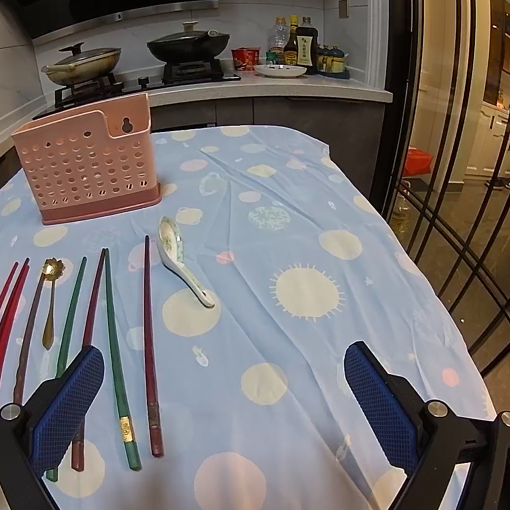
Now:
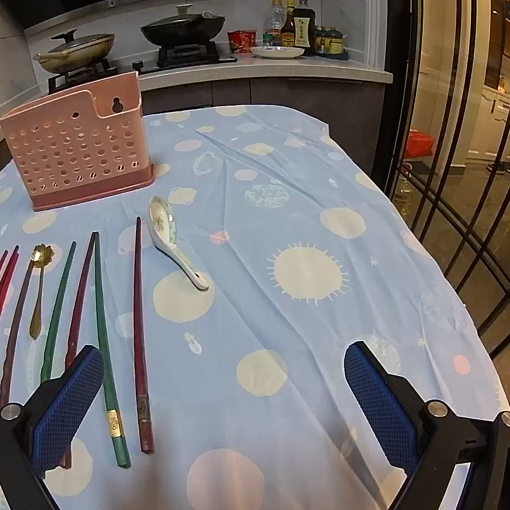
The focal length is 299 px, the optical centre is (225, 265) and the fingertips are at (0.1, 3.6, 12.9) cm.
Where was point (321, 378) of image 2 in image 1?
[318, 389]
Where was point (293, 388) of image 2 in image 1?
[293, 398]
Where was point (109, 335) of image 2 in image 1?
[120, 348]
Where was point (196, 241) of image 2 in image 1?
[203, 260]
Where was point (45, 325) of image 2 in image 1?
[58, 337]
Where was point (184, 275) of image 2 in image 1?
[191, 293]
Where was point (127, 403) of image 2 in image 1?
[139, 411]
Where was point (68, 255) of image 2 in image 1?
[79, 270]
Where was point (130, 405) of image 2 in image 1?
[142, 412]
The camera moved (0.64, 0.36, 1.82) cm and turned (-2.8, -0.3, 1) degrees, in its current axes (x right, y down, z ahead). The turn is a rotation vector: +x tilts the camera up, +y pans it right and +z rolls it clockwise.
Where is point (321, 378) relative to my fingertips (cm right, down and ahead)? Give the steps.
Same point in image 1: (318, 389)
Lens distortion: too large to triangulate
Depth by eye ~ 18.4 cm
Right of the camera ~ 6.5 cm
Down from the camera ~ 7.6 cm
Offset = (right, down, depth) - fingertips = (6.5, 7.6, 18.4) - (0.1, 3.6, 12.9) = (6.4, 4.0, 5.5) cm
Would closing now pinch that exact spot? no
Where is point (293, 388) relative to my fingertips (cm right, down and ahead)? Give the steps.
Same point in image 1: (293, 398)
Lens distortion: too large to triangulate
Depth by eye ~ 18.1 cm
Right of the camera ~ 4.4 cm
Down from the camera ~ 8.1 cm
Offset = (right, down, depth) - fingertips = (4.4, 8.1, 18.1) - (0.1, 3.6, 12.9) = (4.3, 4.5, 5.2) cm
Would closing now pinch that exact spot? no
